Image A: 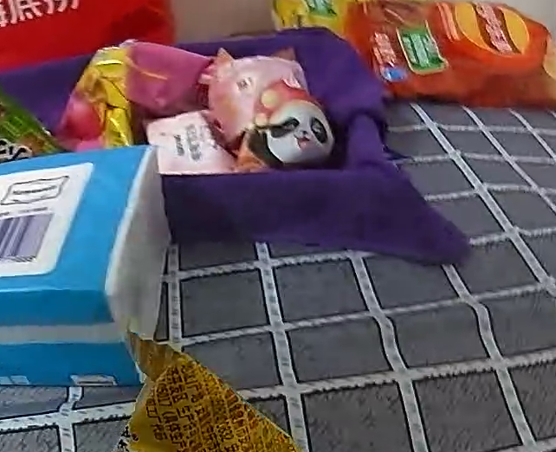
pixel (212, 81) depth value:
28.3 centimetres
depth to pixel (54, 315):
16.7 centimetres
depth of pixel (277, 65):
27.3 centimetres
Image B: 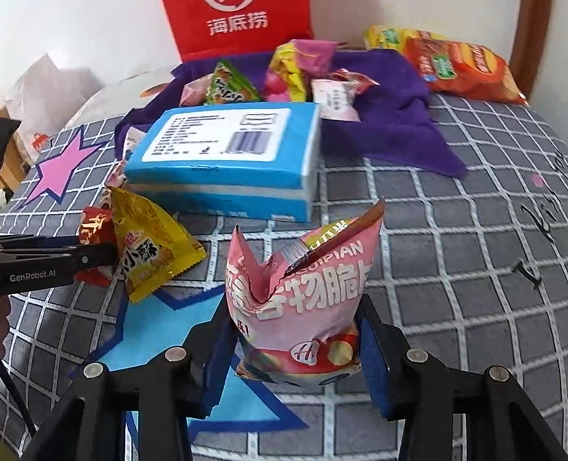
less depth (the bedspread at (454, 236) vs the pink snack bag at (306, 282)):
the pink snack bag
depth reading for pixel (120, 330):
17.8 centimetres
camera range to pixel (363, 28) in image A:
39.3 centimetres
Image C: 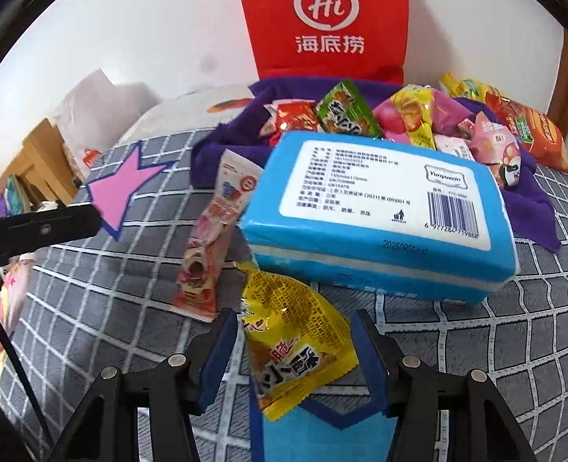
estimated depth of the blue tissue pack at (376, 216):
11.0 centimetres
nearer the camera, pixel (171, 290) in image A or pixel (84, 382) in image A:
pixel (84, 382) in image A
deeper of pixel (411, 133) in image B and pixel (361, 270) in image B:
pixel (411, 133) in image B
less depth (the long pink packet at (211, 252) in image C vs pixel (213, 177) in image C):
the long pink packet at (211, 252) in image C
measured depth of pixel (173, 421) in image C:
4.4 centimetres
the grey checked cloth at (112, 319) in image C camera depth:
15.4 centimetres
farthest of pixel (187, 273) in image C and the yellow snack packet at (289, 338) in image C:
pixel (187, 273) in image C
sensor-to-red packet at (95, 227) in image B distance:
20.7 centimetres
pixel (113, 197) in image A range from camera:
19.4 centimetres
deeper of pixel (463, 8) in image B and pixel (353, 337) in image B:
pixel (463, 8) in image B
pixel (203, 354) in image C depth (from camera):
7.6 centimetres
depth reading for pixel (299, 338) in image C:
10.2 centimetres
